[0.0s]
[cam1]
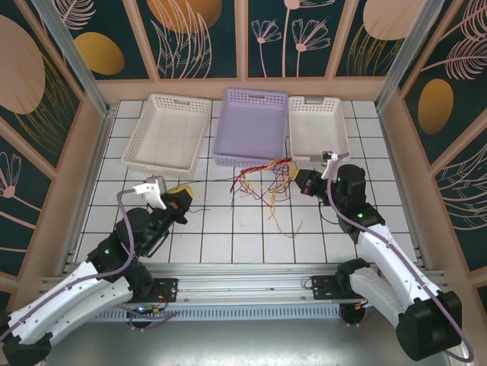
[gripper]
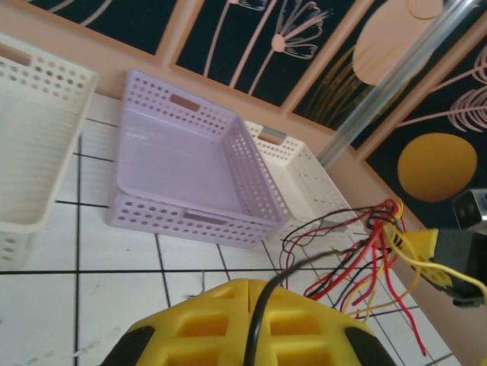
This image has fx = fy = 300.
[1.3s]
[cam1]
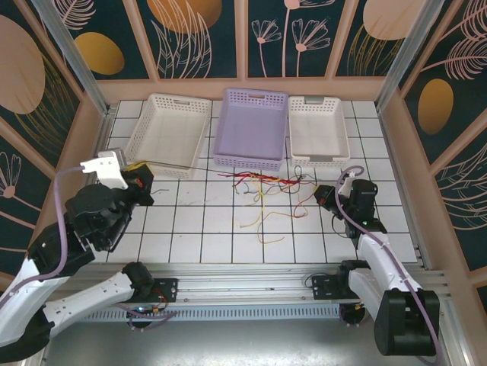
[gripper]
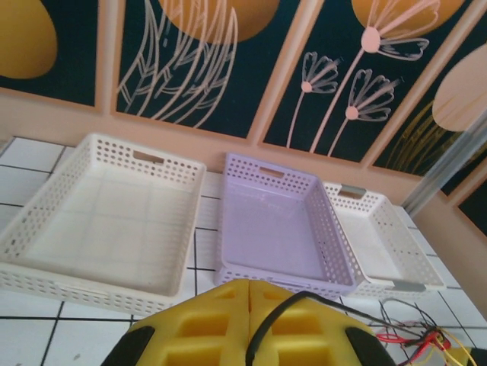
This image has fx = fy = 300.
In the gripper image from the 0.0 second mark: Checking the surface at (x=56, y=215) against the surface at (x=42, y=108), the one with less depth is the surface at (x=56, y=215).
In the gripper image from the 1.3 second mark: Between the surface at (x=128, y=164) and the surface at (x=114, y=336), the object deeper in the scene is the surface at (x=128, y=164).
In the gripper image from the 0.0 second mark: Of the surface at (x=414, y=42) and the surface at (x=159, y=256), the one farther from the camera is the surface at (x=414, y=42).
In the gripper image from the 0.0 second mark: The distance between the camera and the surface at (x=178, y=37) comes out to 0.583 m.
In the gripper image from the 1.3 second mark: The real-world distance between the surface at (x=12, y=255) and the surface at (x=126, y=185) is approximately 0.251 m.
